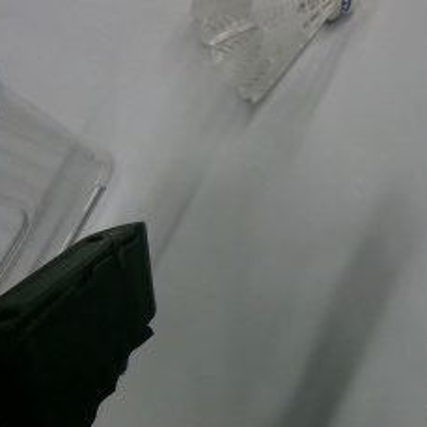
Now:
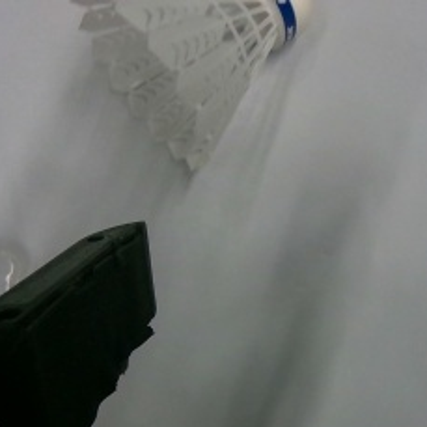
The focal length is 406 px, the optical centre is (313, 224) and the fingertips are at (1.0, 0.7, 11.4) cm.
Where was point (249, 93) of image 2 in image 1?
[307, 55]
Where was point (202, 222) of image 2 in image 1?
[257, 155]
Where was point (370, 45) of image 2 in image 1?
[414, 23]
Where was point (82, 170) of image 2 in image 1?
[168, 102]
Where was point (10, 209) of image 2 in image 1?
[109, 126]
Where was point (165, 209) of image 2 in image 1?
[227, 139]
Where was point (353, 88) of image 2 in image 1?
[397, 56]
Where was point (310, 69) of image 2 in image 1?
[361, 39]
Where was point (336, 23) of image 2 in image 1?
[387, 4]
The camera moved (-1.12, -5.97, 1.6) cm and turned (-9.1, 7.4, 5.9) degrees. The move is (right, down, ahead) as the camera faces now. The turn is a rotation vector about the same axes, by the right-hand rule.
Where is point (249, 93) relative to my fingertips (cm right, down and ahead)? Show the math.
In image 1: (307, 55)
Lens distortion: small
Without the rotation = (307, 55) rotated by (9.1, -7.4, -5.9) degrees = (229, -25)
Shift in y = -25 − 93 = -118 px
Pixels from centre = -25 − 224 = -249 px
Depth = (focal length × move down − pixels from centre × move ahead) / shift = (406 × (-5.97) − (-249) × 1.6) / (-118) = (-2423.82 − (-398.4)) / (-118) = -2025.42 / (-118) = 17.2 cm
Right of the camera = (x − centre x) × depth / focal length = (249 − 313) × 17.2 / 406 = -2.7 cm
Down from the camera = (y − centre y) × depth / focal length = (93 − 224) × 17.2 / 406 = -5.5 cm
Offset = (right, down, depth) − fingertips = (-2.7, -5.5, 17.2) − (1.0, 0.7, 11.4) = (-3.7, -6.2, 5.8) cm
Between the fingers? no
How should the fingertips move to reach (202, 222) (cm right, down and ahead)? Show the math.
In image 1: (257, 155)
Lens distortion: small
Without the rotation = (257, 155) rotated by (9.1, -7.4, -5.9) degrees = (188, 93)
Shift in y = 93 − 222 = -129 px
Pixels from centre = 93 − 224 = -131 px
Depth = (focal length × move down − pixels from centre × move ahead) / shift = (406 × (-5.97) − (-131) × 1.6) / (-129) = (-2423.82 − (-209.6)) / (-129) = -2214.22 / (-129) = 17.2 cm
Right of the camera = (x − centre x) × depth / focal length = (202 − 313) × 17.2 / 406 = -4.7 cm
Down from the camera = (y − centre y) × depth / focal length = (222 − 224) × 17.2 / 406 = -0.1 cm
Offset = (right, down, depth) − fingertips = (-4.7, -0.1, 17.2) − (1.0, 0.7, 11.4) = (-5.7, -0.8, 5.8) cm
Between the fingers? no
